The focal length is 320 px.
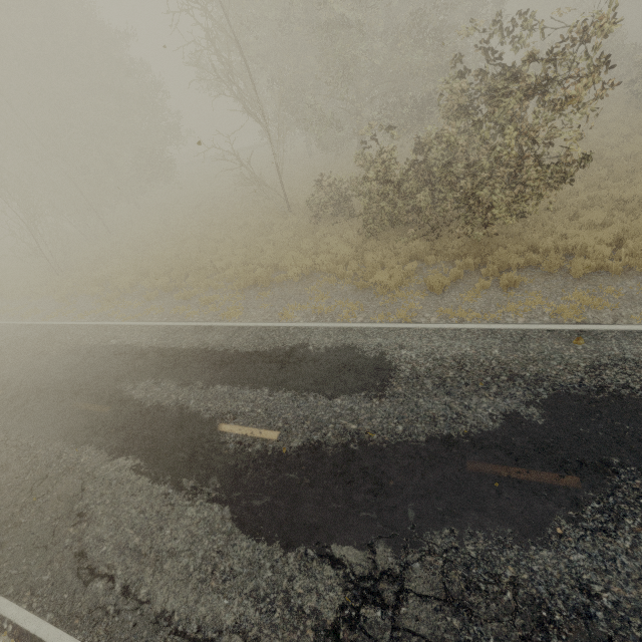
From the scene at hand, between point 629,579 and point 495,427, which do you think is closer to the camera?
point 629,579

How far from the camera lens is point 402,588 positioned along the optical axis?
4.23 m

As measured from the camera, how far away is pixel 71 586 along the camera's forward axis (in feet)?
17.4

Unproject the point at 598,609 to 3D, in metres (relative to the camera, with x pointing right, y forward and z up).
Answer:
(3.18, 3.68, -3.30)

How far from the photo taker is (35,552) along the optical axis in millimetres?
5887

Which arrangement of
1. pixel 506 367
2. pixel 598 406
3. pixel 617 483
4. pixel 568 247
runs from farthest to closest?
pixel 568 247, pixel 506 367, pixel 598 406, pixel 617 483

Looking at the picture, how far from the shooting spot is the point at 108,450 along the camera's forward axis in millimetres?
7270

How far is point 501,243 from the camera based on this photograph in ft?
33.8

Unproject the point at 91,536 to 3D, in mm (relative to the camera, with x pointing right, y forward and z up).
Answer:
(-4176, 5848, -3920)

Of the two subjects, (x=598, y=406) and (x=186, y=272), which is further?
(x=186, y=272)

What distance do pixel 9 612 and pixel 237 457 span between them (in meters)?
4.15

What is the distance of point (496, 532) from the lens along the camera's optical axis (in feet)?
14.6

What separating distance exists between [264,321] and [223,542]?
20.3 ft

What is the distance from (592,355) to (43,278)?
25.5m

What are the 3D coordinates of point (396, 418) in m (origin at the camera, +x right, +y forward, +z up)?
(1.46, 6.17, -1.88)

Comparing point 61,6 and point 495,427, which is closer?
point 495,427

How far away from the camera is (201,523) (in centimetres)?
553

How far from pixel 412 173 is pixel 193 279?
9.53m

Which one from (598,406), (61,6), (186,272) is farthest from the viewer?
(61,6)

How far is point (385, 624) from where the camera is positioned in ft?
13.2

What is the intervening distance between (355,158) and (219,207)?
13.9m

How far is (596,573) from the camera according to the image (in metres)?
3.90
